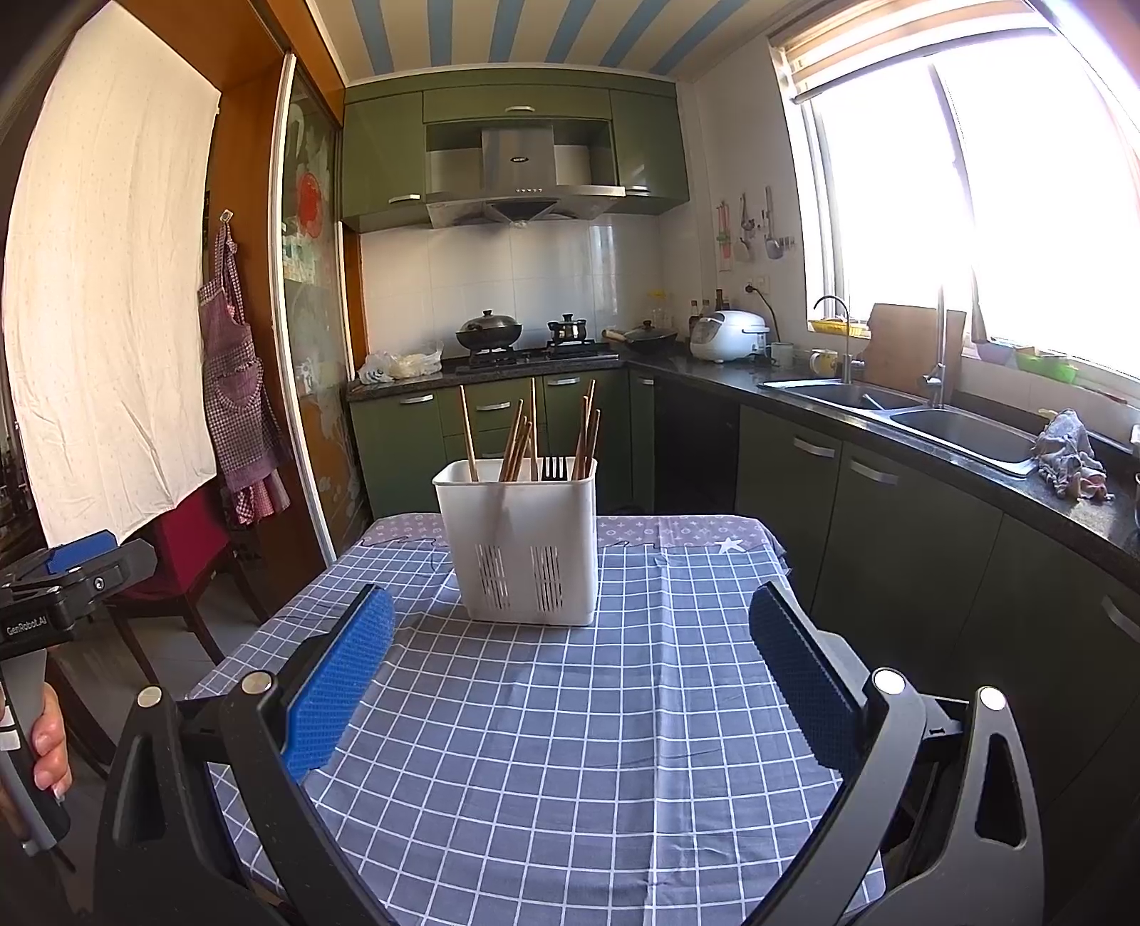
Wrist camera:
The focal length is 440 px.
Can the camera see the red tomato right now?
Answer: nope
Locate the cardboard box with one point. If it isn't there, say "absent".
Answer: absent
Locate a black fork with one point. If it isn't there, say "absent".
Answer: (554, 467)
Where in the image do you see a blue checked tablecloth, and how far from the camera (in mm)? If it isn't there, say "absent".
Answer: (571, 748), 274 millimeters
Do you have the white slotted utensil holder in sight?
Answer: yep
